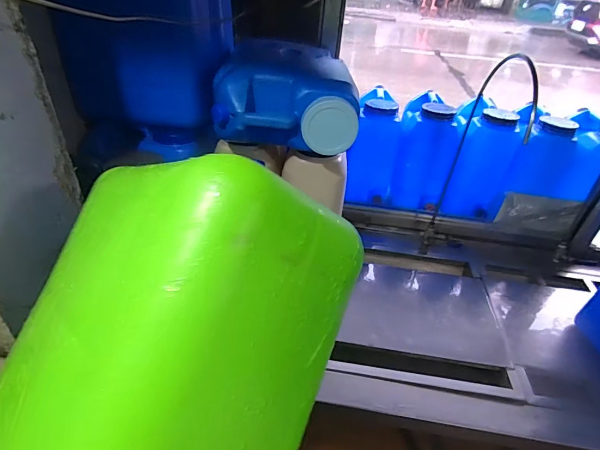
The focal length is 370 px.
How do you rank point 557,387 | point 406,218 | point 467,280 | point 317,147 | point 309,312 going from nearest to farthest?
point 309,312, point 317,147, point 557,387, point 467,280, point 406,218

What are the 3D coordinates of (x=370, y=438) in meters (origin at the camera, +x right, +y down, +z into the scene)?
(0.257, 0.780, 1.337)

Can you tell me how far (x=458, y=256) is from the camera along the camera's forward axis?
1327mm

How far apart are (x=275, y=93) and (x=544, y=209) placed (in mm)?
1136

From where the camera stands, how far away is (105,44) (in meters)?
0.840

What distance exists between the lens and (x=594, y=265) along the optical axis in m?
1.312

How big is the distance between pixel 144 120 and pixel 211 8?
336 millimetres

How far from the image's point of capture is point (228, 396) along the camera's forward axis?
211 mm

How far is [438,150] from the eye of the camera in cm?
139.9

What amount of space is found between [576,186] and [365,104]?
0.810 metres

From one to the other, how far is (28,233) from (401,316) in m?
0.961

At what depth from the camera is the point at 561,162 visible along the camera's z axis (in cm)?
131.8

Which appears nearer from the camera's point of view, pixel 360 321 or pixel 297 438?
pixel 297 438

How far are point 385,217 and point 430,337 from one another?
1.889 ft

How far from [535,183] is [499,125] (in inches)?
10.26

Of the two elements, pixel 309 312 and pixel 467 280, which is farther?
pixel 467 280

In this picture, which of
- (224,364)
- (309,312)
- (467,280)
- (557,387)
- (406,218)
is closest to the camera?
(224,364)

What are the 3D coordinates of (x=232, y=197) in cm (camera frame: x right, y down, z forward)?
(-4.1, -1.7, 22.4)

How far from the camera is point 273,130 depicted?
0.839m

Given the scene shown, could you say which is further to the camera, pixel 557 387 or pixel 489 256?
pixel 489 256

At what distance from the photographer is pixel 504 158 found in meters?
1.372

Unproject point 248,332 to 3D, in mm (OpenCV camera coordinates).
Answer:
(-31, 65, 221)

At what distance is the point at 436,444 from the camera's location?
146.0cm
